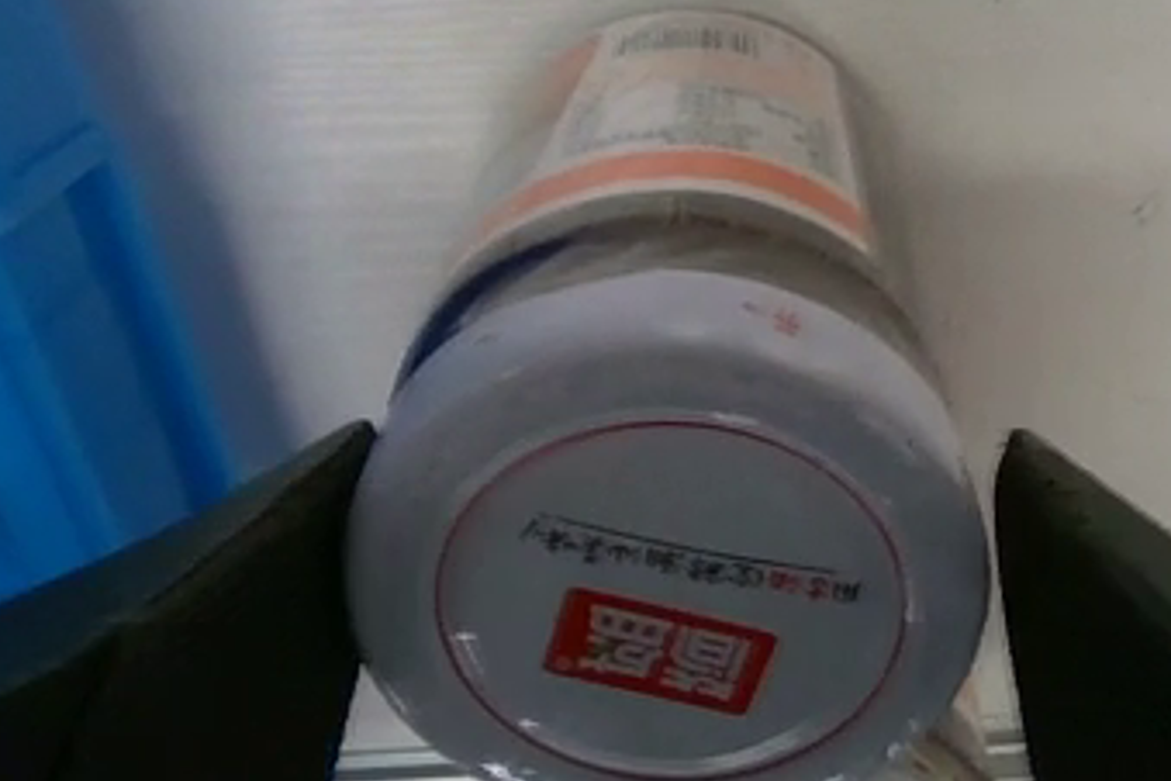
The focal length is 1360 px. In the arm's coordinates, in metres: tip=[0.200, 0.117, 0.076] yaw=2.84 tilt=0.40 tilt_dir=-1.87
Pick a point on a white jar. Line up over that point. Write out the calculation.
White jar: at (668, 568)
Going straight down, the gripper lands at: (689, 461)
Offset right in the image ≈ -0.001 m
Offset up in the image ≈ 0.006 m, ignoring height (the point only appears below the landing spot because of the viewpoint)
Image right, in the arm's axes = (cos(yaw), sin(yaw)) = (cos(2.84), sin(2.84)) = (-0.955, 0.297)
Image up, in the arm's axes = (-sin(yaw), cos(yaw)) = (-0.297, -0.955)
Move = offset right · image right + offset up · image up = -0.001 · (-0.955, 0.297) + 0.006 · (-0.297, -0.955) = (-0.001, -0.006) m
Goal = tip + move = (0.200, 0.117) + (-0.001, -0.006) = (0.199, 0.111) m
Distance to move = √((-0.001)² + (-0.006)²) = 0.006 m
Lined up before moving (within 0.02 m)? 0.006 < 0.02, so yes
